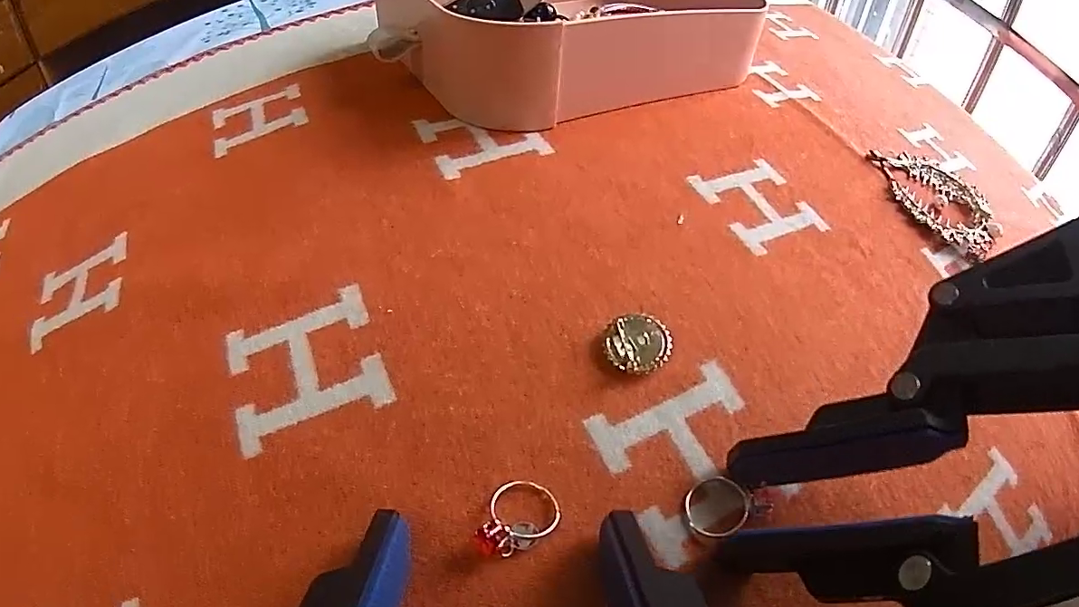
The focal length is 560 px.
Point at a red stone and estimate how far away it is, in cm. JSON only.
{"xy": [521, 525], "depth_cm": 12.9}
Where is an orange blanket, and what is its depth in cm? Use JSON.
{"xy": [177, 456], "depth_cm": 13.6}
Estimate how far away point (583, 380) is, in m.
0.150
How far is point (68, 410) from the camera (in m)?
0.142
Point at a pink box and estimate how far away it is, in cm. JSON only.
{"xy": [585, 34], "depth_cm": 18.3}
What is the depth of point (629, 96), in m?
0.220
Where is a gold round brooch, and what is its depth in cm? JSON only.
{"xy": [636, 344], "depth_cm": 15.2}
